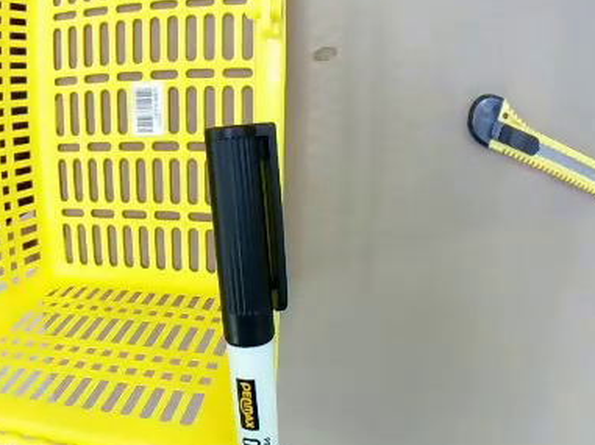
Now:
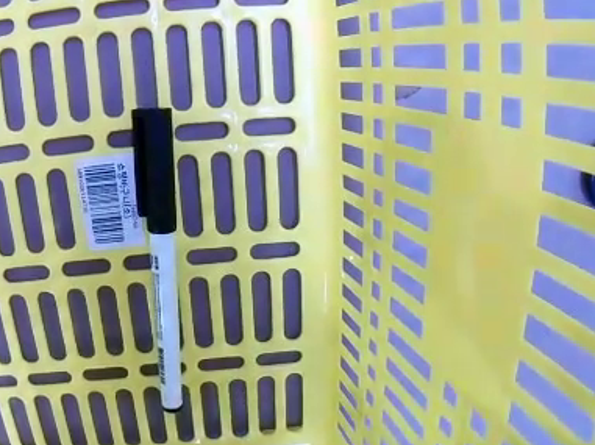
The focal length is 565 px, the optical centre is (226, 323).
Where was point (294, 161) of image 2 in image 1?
[251, 94]
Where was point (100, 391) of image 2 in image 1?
[130, 225]
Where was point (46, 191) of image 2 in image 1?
[115, 100]
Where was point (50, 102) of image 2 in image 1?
[123, 52]
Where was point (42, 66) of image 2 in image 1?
[121, 33]
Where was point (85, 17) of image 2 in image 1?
[144, 8]
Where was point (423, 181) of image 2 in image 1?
hidden
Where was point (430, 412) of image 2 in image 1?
hidden
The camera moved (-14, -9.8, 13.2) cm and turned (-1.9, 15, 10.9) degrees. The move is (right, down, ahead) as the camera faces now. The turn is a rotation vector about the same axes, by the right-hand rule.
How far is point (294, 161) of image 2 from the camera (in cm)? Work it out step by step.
Match in image 1: (251, 94)
Lens distortion: too large to triangulate
Depth ≈ 23.0 cm
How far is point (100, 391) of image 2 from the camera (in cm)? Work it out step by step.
Match in image 1: (130, 225)
Lens distortion: small
Corrected for the turn = (130, 225) rotated by (1.9, -15, -10.9) degrees = (-55, 233)
Shift in y = 233 − 391 = -158 px
Pixels from centre = 233 − 323 = -90 px
Depth = (focal length × move down − pixels from centre × move ahead) / shift = (565 × (-9.8) − (-90) × 13.2) / (-158) = (-5537 − (-1188)) / (-158) = -4349 / (-158) = 27.5 cm
